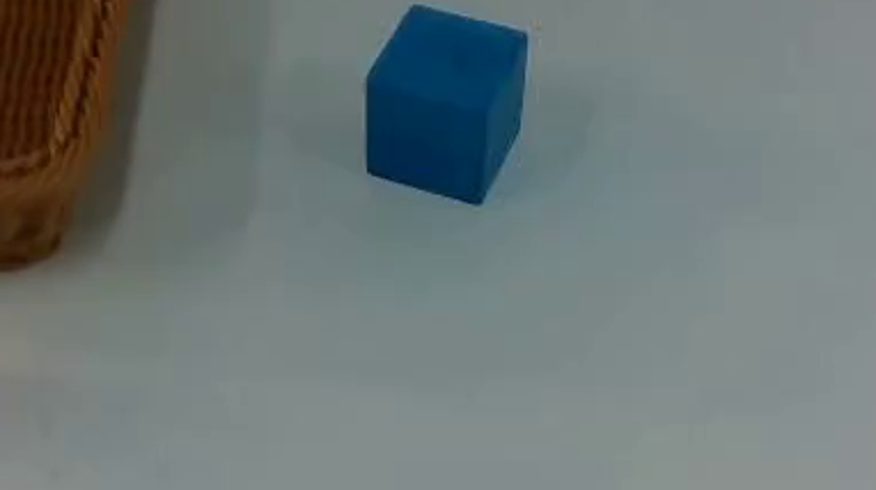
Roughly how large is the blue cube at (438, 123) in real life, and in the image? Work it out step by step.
Actual size: about 6.8 cm
Endpoints: (422, 188), (465, 17)
Apparent size = sqrt((465 - 422)^2 + (188 - 17)^2) = 176 px
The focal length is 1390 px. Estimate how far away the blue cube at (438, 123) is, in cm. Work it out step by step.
Depth = focal length * actual size / apparent size = 1390 * 6.8 / 176 = 53.7 cm
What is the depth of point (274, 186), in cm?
55.8
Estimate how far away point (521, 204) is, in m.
0.55
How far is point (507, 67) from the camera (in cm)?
52.8
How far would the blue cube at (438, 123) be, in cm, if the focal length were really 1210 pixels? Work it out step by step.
Depth = focal length * actual size / apparent size = 1210 * 6.8 / 176 = 46.8 cm
